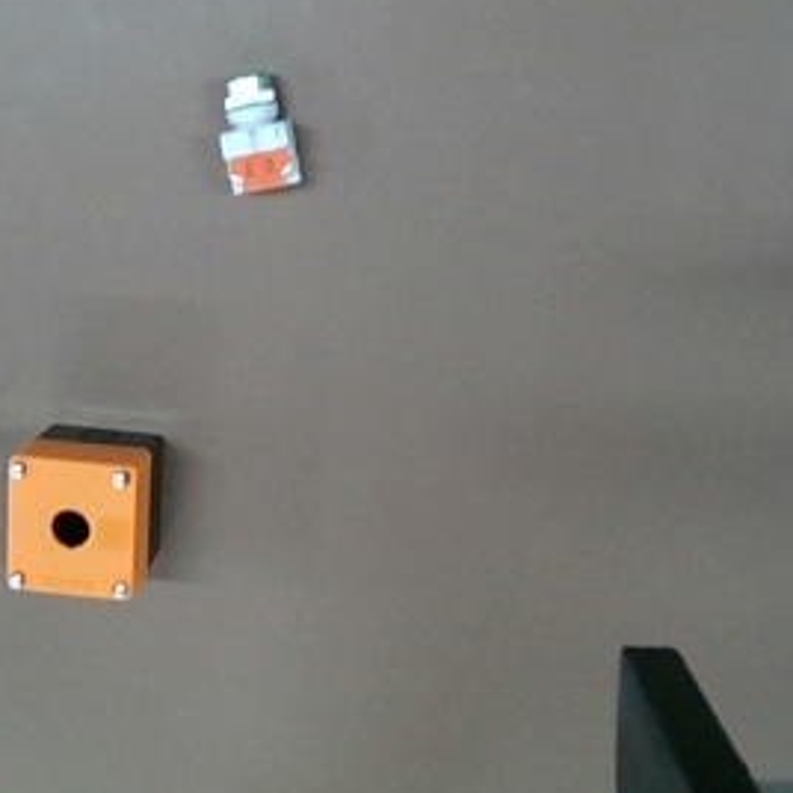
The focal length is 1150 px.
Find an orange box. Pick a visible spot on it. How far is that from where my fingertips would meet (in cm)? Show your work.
Where the fingertips would meet: pixel (280, 712), depth ≈ 16.4 cm
Orange box: pixel (84, 486), depth ≈ 61.9 cm
Ahead = object depth - fingertip depth = 61.9 - 16.4 = 45.5 cm
Right of the fingertips ≈ -13.5 cm
Down from the fingertips ≈ 5.0 cm
Total distance = √(ahead² + right² + down²) = √(45.5² + (-13.5)² + 5.0²) = 47.7 cm
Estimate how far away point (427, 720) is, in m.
0.691
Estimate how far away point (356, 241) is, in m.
0.648
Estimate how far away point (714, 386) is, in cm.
64.5
